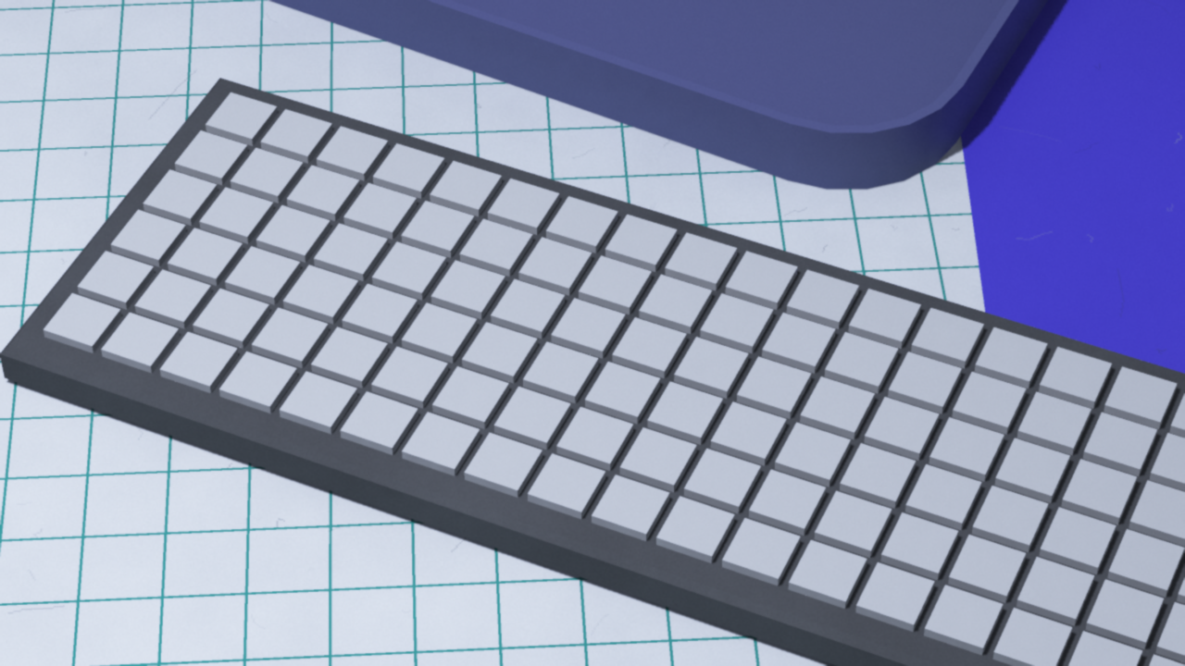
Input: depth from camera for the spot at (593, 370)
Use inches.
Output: 34.3
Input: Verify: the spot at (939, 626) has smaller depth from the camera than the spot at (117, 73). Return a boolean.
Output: true
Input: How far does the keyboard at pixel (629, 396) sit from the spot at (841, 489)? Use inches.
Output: 2.6
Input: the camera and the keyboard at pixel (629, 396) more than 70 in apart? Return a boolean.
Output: false
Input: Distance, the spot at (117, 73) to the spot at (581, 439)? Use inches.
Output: 9.0
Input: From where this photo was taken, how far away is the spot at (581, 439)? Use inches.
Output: 33.5
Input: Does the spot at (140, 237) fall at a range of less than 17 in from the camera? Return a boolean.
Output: false
